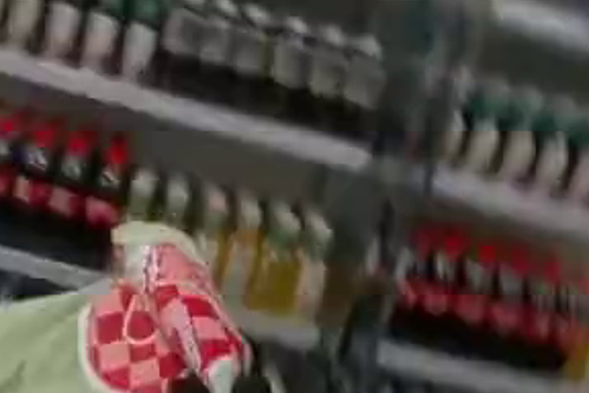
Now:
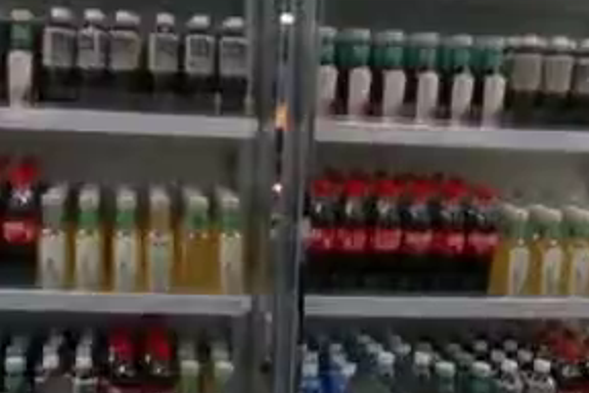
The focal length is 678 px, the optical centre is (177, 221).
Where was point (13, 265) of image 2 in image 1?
[87, 244]
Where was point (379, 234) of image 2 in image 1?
[465, 298]
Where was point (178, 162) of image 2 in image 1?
[268, 174]
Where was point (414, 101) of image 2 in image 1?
[535, 169]
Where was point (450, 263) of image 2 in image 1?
[531, 343]
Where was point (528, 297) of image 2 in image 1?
out of view
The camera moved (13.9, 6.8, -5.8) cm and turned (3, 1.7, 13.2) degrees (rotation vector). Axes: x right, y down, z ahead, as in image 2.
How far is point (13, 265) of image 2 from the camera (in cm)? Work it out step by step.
Match in image 1: (87, 244)
Lens distortion: small
Corrected for the turn = (87, 244) rotated by (-3, -1.7, -13.2) degrees = (78, 302)
Parallax in x = 78 − 13 = 65 px
Pixels from centre = 78 − 177 = -99 px
Depth = (focal length × move right − pixels from centre × move ahead) ÷ parallax = (678 × 13.9 − (-99) × (-5.8)) ÷ 65 = (9424.2 − 574.2) ÷ 65 = 8850 ÷ 65 = 136.2 cm
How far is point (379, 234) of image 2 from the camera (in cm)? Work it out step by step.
Match in image 1: (465, 298)
Lens distortion: small
Corrected for the turn = (465, 298) rotated by (-3, -1.7, -13.2) degrees = (457, 267)
Parallax in x = 457 − 379 = 78 px
Pixels from centre = 457 − 177 = 280 px
Depth = (focal length × move right − pixels from centre × move ahead) ÷ parallax = (678 × 13.9 − 280 × (-5.8)) ÷ 78 = (9424.2 − (-1624)) ÷ 78 = 11048.2 ÷ 78 = 141.6 cm
